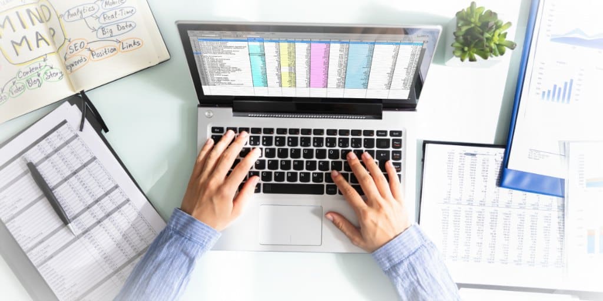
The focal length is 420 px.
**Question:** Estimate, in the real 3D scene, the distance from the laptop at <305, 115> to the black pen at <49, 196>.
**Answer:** 39.3 cm

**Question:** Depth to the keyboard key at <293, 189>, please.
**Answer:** 61.4 cm

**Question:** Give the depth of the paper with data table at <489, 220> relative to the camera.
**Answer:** 62.9 cm

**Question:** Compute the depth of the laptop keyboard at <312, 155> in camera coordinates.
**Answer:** 61.5 cm

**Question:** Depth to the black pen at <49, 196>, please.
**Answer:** 61.3 cm

